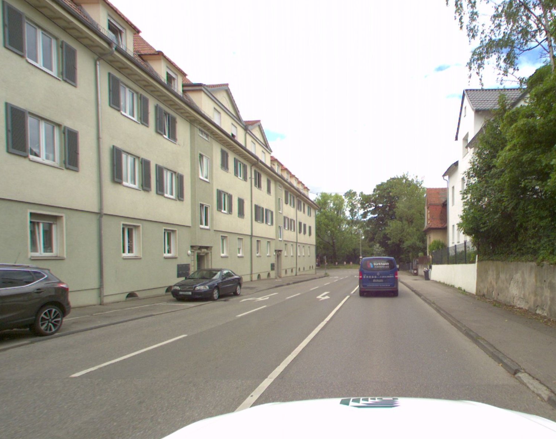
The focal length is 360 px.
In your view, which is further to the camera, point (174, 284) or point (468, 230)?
point (174, 284)

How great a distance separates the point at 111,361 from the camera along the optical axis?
663 cm

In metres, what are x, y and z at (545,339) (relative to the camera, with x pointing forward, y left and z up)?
(5.55, -4.97, -2.18)

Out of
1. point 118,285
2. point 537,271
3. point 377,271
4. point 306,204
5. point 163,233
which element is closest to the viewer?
point 537,271

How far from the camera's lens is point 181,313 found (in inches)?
511

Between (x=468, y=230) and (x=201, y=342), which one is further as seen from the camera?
(x=468, y=230)

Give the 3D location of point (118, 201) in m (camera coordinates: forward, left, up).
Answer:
(16.59, 6.11, 0.57)

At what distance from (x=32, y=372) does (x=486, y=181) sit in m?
13.2

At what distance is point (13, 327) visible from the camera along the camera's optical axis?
849cm

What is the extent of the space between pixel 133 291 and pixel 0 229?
5794 millimetres

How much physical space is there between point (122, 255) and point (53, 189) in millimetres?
3841

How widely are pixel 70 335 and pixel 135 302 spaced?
7049 mm

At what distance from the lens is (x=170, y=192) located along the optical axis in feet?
67.9

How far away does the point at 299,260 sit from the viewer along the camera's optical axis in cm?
4763

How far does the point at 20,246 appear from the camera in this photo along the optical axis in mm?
12665

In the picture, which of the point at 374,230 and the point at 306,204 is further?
the point at 374,230

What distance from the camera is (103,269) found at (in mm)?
15582

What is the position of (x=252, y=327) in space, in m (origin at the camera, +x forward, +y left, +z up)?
(9.04, 0.57, -2.66)

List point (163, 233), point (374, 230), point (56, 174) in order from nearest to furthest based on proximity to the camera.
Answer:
1. point (56, 174)
2. point (163, 233)
3. point (374, 230)

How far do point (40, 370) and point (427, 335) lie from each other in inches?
266

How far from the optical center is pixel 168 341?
7.86 metres

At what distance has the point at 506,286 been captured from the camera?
1066cm

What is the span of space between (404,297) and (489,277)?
3.99 m
